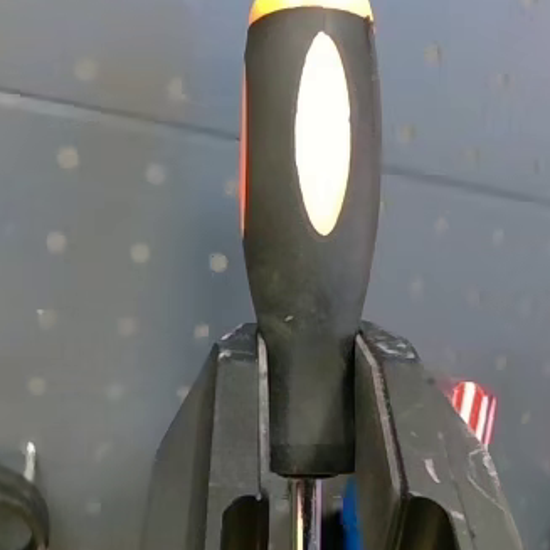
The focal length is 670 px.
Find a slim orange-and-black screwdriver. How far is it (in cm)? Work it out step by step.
Position in the image: (306, 226)
Edges: (249, 274), (367, 274)
Size in the image = 367 - 249 = 118 px
Actual size: about 2.0 cm
Depth = focal length * actual size / size in the image = 670 * 2.0 / 118 = 11.4 cm
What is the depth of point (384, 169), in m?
0.212
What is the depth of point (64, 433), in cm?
22.2
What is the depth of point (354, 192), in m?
0.111
